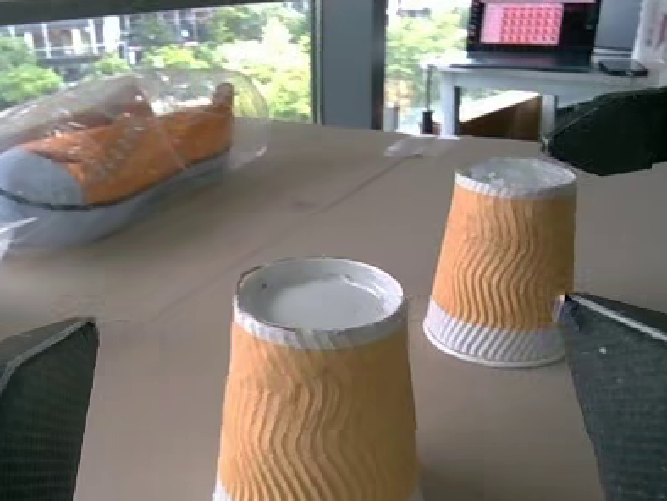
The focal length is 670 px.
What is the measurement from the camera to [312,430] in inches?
7.02

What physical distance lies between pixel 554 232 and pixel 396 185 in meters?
0.28

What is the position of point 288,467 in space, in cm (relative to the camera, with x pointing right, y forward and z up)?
(-1.2, 18.1, -6.0)

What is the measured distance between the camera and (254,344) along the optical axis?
17.4cm

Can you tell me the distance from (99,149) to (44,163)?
42 mm

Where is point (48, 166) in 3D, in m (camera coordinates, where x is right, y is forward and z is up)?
(-0.178, 0.408, 0.053)

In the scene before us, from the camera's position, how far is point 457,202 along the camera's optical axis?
11.55 inches

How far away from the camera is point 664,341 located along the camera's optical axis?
0.258ft

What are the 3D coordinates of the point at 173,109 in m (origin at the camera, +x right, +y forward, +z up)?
(-0.123, 0.514, 0.109)

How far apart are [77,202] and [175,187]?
0.335 ft

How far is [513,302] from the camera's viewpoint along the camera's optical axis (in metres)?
0.29

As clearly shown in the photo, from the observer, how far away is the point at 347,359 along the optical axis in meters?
0.18

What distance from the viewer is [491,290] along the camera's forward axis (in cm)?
29.4

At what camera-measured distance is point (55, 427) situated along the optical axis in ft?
0.25

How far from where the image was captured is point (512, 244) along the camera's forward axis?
0.29 m

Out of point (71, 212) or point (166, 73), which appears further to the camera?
point (166, 73)

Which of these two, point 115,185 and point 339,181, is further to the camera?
point 339,181

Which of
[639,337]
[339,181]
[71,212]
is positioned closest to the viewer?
[639,337]

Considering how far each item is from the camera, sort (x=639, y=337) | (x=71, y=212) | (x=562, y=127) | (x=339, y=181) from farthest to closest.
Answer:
(x=339, y=181), (x=71, y=212), (x=562, y=127), (x=639, y=337)

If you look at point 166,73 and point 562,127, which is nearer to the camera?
point 562,127

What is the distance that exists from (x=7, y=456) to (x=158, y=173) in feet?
1.43

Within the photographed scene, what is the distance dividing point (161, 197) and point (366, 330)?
348 mm

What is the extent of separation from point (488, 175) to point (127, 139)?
27.0 centimetres
